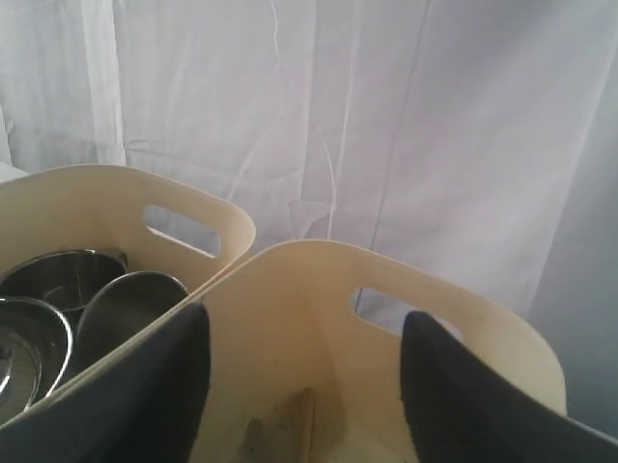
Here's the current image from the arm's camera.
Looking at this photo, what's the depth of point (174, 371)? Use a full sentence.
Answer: The depth at point (174, 371) is 8.8 cm.
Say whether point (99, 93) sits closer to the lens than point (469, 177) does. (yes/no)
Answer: no
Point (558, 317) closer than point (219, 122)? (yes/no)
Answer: yes
